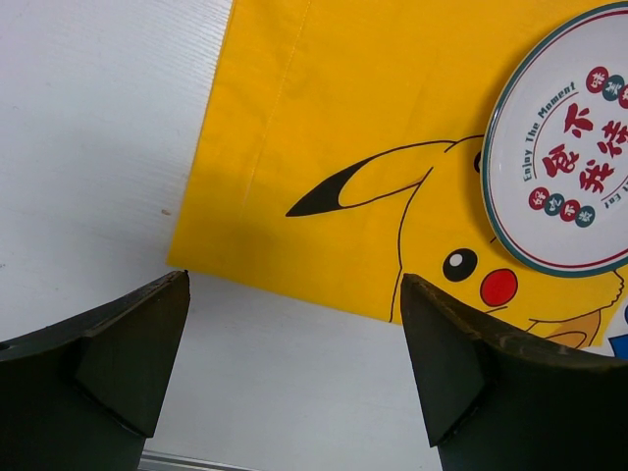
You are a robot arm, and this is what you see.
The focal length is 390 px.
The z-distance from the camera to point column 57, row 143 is 9.9 inches.
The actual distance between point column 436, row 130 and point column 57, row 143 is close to 10.3 inches.
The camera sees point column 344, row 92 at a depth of 10.4 inches.
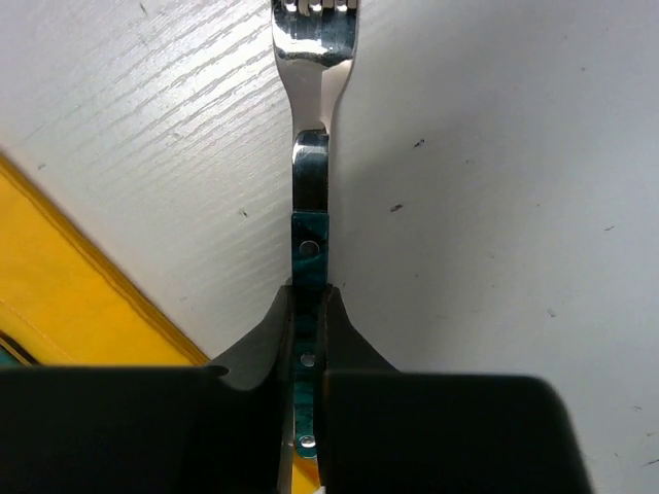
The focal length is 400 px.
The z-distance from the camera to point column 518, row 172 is 5.1 inches.
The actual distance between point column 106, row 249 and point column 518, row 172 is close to 5.6 inches.
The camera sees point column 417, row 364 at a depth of 6.4 inches.
